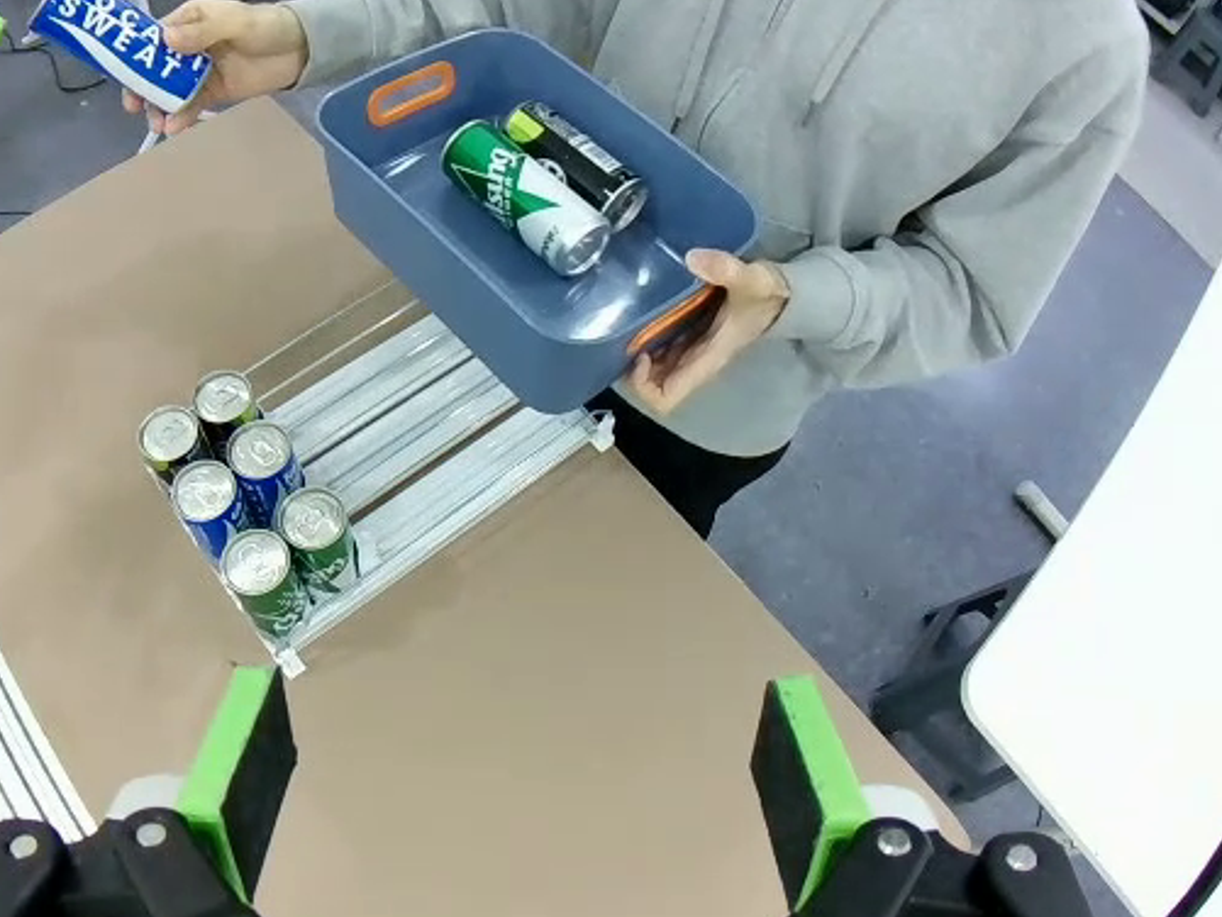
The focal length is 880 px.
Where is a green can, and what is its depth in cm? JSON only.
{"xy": [486, 164], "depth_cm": 60.5}
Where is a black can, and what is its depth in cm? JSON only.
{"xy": [589, 169], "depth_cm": 60.2}
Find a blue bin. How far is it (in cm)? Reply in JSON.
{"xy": [554, 340], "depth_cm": 50.4}
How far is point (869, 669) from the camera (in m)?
1.694
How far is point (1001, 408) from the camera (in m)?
2.022
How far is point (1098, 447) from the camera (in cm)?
199.1
